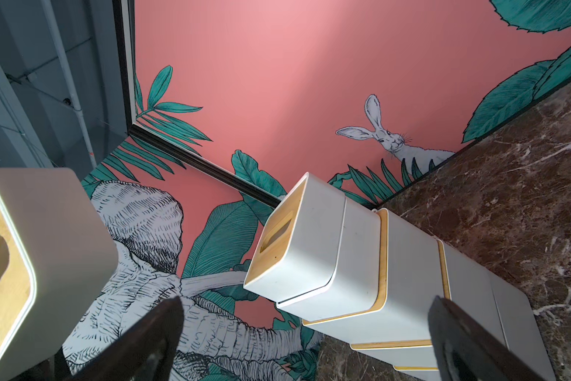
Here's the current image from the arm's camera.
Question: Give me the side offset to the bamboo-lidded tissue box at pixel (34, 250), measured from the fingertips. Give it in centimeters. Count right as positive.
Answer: -14.1

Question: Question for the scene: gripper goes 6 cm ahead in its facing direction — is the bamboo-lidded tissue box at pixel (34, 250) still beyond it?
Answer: No

